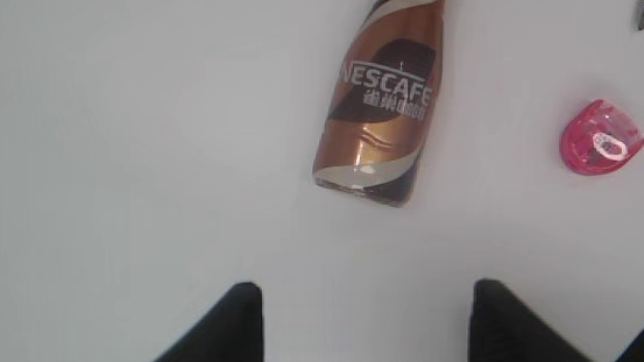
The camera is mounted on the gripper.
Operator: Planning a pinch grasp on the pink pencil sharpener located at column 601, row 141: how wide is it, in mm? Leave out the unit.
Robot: 42
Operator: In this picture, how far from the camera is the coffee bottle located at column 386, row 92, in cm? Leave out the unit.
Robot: 29.2
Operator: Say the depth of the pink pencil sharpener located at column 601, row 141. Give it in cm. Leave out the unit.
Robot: 31.9
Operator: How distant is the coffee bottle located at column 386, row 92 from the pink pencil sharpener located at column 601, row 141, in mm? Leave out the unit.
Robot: 126
